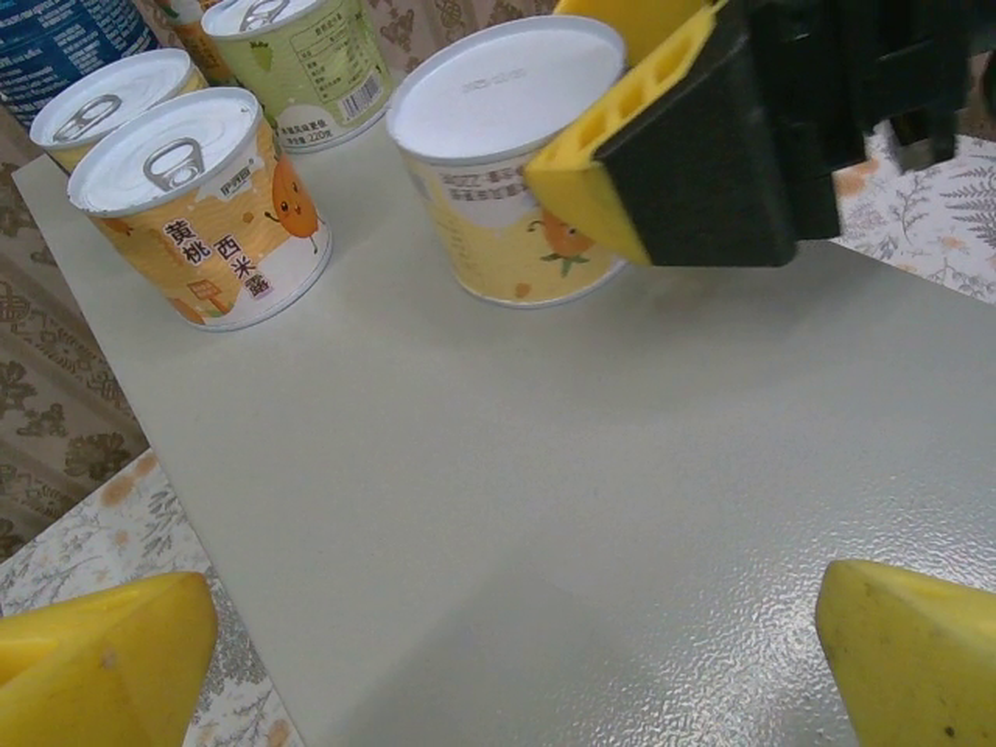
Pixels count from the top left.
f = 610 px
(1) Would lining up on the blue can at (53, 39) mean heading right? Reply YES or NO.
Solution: NO.
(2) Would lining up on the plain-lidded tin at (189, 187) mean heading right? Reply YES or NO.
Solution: NO.
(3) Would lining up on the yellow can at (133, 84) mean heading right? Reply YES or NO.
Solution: NO.
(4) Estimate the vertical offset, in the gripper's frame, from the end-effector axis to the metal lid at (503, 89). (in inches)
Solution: Go 3 inches up.
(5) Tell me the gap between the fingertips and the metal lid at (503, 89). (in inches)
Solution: It's 6 inches.
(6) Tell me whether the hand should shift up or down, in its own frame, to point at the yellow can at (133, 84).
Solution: Shift up.
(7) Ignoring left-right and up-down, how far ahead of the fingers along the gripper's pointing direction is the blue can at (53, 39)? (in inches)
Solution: Still 10 inches.
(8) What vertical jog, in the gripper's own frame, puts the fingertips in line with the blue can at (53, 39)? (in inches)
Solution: You need 4 inches up.
